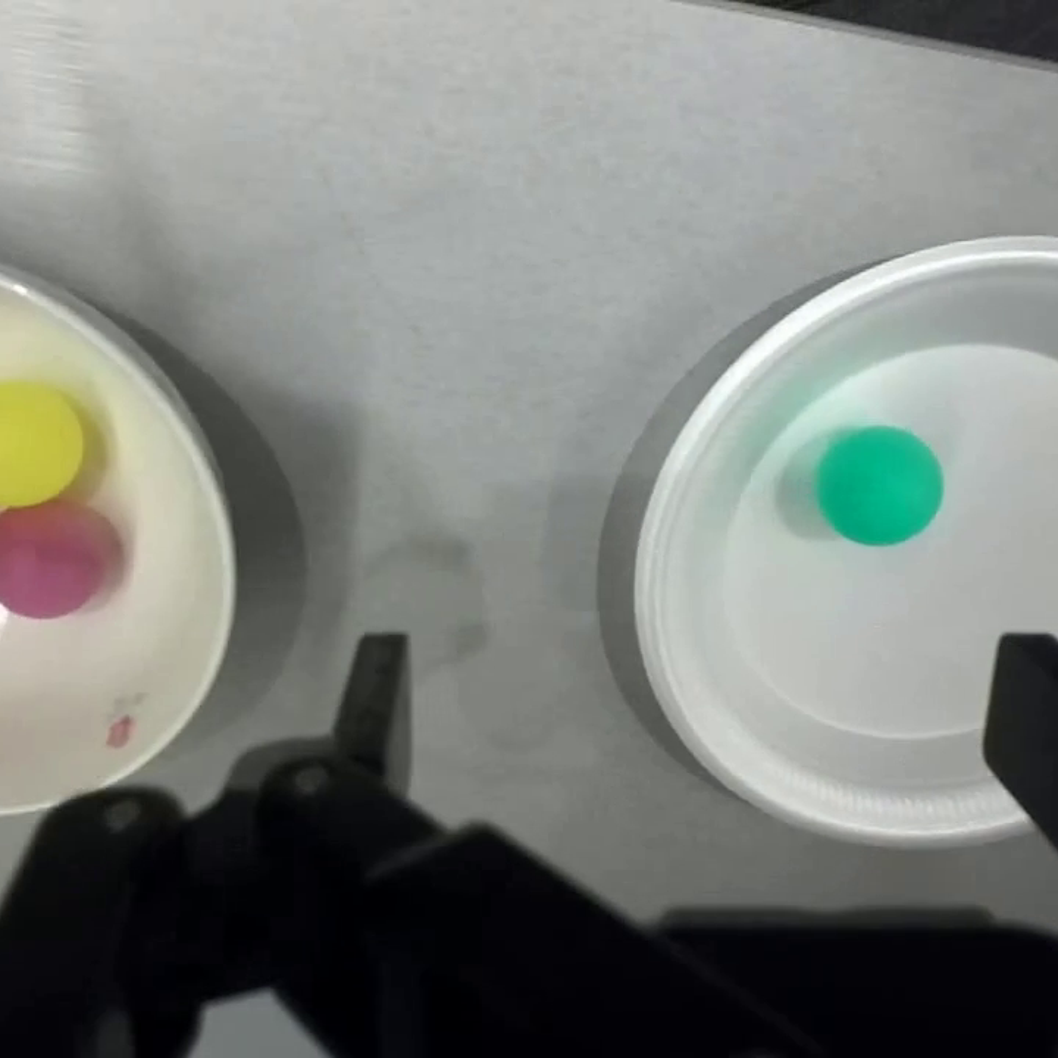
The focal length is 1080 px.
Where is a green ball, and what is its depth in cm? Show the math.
Position in the image: (877, 485)
Opposite edges: (813, 485), (942, 485)
Size in pixels = 942 - 813 = 129 px
True size ~ 4.0 cm
Depth = focal length * true size / size in pixels = 1080 * 4.0 / 129 = 33.5 cm
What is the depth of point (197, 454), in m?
0.289
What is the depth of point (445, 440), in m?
0.373
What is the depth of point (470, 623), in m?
0.402
